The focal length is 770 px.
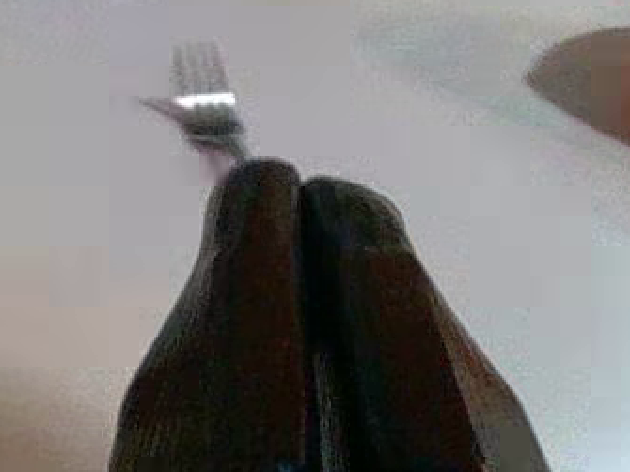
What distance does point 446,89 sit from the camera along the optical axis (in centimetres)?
38.2

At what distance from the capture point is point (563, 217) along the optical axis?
0.973 feet

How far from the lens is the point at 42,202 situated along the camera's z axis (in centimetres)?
27.6

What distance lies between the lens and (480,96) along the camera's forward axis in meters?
0.38

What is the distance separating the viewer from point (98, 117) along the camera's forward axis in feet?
1.08

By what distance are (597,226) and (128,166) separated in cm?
17.9

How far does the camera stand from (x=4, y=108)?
0.33 meters

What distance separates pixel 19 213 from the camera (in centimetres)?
26.9

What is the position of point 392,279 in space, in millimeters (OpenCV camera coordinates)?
(7, 4, 76)

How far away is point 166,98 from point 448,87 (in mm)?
141

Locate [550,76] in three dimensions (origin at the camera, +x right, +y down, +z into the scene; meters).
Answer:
(0.122, -0.084, 0.405)

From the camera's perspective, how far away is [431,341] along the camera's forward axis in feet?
0.23

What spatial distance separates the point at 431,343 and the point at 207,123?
0.890 ft

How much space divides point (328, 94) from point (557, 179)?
0.367ft

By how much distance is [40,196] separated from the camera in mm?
278

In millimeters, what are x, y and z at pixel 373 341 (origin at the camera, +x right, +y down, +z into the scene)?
(5, 9, 70)

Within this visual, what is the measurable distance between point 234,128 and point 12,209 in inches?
4.06
